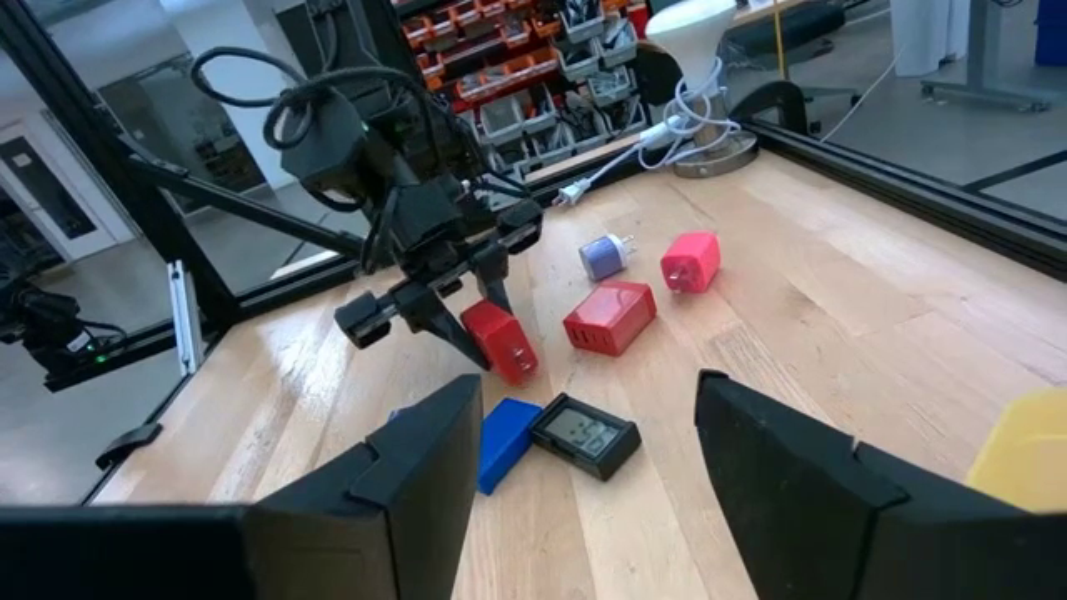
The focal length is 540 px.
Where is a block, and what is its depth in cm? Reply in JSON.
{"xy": [499, 339], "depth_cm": 37.2}
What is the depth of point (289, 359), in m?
0.576
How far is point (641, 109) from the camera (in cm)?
229.4
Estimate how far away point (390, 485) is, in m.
0.062
